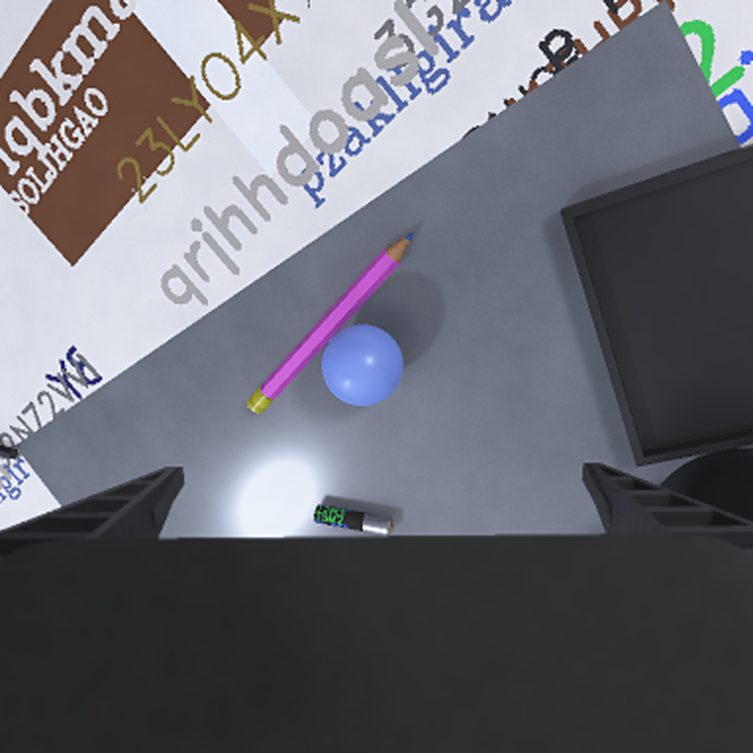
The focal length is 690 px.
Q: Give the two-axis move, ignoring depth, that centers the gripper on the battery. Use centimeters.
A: 2.0 cm left / 12.8 cm down
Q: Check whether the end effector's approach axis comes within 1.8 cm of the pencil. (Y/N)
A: N
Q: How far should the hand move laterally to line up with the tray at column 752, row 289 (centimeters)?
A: 15.6 cm right
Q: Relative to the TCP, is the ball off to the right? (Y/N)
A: N
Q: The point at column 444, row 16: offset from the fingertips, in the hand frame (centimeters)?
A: 2.4 cm right / 12.2 cm up / 18.3 cm forward
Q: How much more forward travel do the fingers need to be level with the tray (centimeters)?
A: ~14.6 cm
